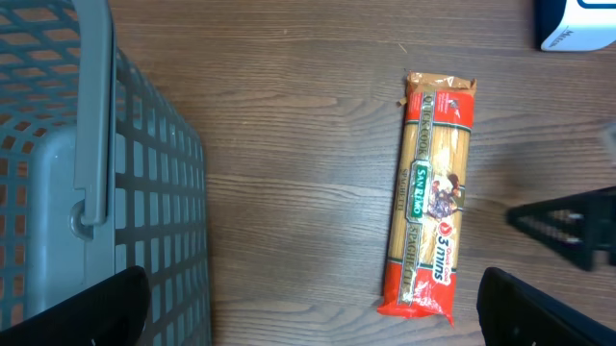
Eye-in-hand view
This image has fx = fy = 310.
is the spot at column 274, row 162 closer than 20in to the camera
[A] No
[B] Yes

B

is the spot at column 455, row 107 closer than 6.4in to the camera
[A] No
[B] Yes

A

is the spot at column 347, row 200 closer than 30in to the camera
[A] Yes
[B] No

A

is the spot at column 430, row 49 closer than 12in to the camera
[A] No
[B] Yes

A

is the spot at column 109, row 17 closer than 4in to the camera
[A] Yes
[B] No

B

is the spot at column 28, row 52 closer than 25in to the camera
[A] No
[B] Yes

B

